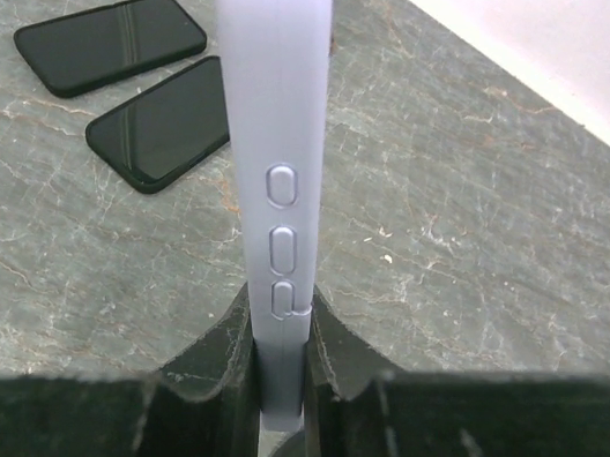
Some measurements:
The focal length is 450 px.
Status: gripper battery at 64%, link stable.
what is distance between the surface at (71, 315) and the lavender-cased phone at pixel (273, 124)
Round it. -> 27cm.
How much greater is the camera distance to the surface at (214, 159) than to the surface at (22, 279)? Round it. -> 9cm.
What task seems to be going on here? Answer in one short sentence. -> A gripper is picking up or placing a phone in a lavender case.
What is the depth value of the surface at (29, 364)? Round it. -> 26cm.
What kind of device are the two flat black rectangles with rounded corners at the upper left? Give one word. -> Phones
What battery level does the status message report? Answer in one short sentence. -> The gripper battery is at 64%.
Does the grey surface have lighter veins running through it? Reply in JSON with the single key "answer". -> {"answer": "yes"}
